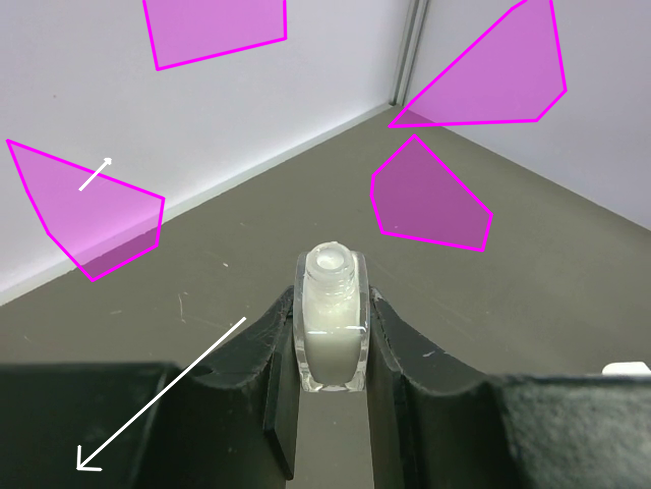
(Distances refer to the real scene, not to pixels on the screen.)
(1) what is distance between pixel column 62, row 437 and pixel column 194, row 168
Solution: 60.5 cm
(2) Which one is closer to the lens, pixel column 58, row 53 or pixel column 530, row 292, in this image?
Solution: pixel column 58, row 53
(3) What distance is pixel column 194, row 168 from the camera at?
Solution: 59.3 cm
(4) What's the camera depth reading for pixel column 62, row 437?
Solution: 3.0 cm
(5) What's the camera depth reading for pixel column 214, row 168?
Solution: 62.2 cm
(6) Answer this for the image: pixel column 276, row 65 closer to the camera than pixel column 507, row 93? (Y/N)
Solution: Y
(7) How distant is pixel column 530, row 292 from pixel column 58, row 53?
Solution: 61.0 cm
